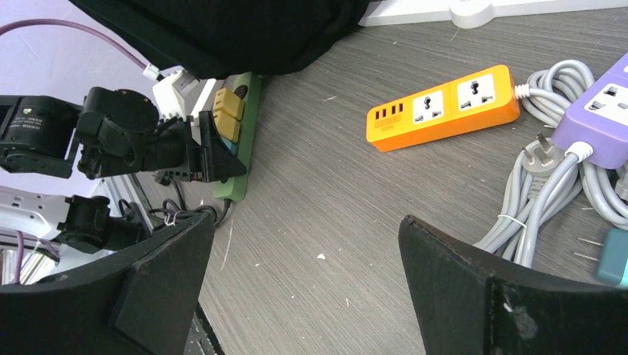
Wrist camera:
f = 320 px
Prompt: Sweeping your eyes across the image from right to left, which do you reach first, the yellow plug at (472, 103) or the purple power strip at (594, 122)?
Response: The purple power strip

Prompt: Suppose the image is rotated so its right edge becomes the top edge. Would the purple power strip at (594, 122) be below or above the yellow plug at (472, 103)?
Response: Above

